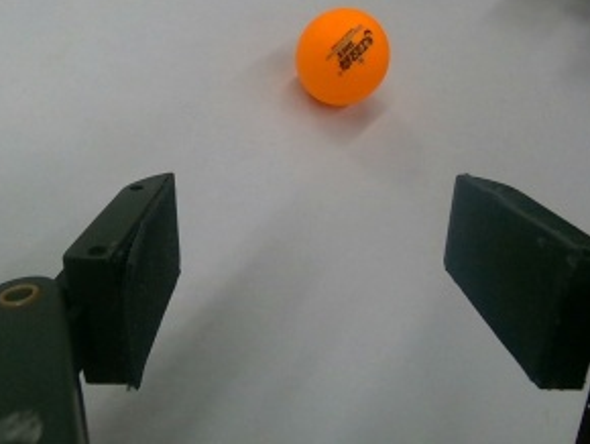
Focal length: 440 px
### How far back from the lens is the orange ball (millimetres)?
173 millimetres

### Any idea how wide the orange ball is (millimetres)?
38 millimetres

